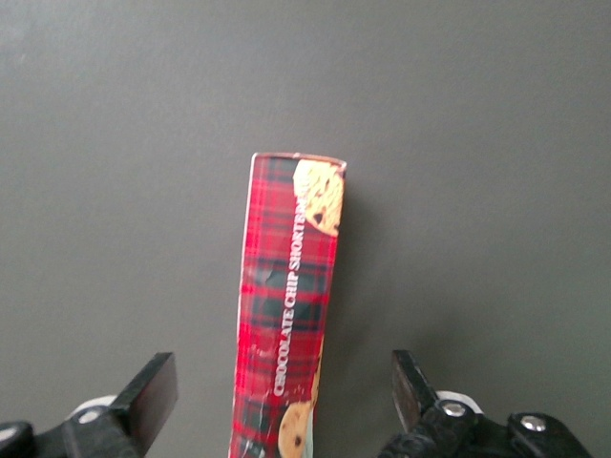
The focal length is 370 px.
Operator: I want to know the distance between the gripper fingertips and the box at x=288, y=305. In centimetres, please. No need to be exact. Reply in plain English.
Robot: 2 centimetres away.
